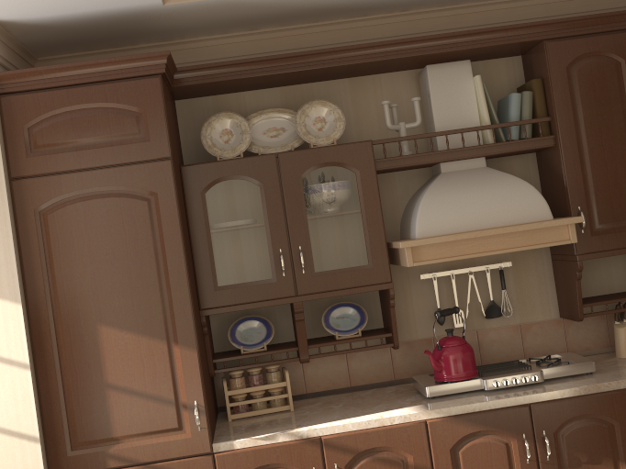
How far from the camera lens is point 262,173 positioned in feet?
11.0

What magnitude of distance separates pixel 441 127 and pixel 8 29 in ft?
5.96

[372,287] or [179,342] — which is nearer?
[179,342]

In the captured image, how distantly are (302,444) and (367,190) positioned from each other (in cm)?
106

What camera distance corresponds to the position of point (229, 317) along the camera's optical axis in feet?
12.0

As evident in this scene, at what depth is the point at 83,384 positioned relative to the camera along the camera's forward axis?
3.01 m

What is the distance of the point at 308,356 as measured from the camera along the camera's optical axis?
11.3 feet

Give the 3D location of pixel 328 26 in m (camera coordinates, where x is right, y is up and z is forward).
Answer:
(0.07, 0.94, 3.67)

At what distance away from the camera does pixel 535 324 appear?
3.75 meters

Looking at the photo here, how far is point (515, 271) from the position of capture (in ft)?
12.3

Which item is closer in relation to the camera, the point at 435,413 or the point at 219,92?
the point at 435,413

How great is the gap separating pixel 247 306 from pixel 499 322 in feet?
3.92

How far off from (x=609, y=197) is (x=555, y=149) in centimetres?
30

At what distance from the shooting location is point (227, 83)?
11.2 ft

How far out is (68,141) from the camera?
3.01 m

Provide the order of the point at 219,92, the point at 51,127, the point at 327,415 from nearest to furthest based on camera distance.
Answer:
the point at 51,127 < the point at 327,415 < the point at 219,92

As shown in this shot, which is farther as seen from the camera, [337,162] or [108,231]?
[337,162]

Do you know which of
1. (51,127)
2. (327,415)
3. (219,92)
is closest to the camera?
(51,127)

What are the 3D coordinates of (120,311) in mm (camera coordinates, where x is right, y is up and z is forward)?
(-716, -287, 3020)

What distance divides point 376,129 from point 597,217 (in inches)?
40.4

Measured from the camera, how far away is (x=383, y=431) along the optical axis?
10.1 ft

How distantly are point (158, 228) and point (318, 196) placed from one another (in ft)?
2.33

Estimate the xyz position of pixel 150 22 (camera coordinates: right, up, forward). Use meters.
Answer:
(-0.66, 0.86, 3.26)
